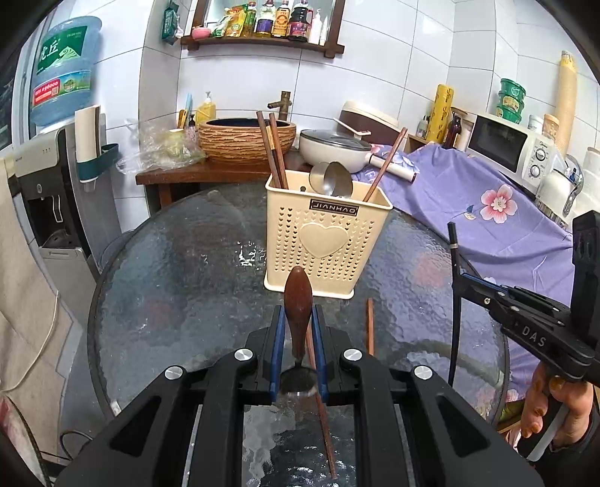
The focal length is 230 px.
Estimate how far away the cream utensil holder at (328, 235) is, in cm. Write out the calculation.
Real span ≈ 13.1 cm
Edges: (267, 229), (375, 241)
Span in the image = √((375 - 267)² + (241 - 229)²) = 109 px
Distance from the camera = focal length · real span / span in the image = 230 · 13.1 / 109 = 27.6 cm
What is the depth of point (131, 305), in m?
0.259
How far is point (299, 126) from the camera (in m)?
1.052
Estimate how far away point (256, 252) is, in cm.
39.6
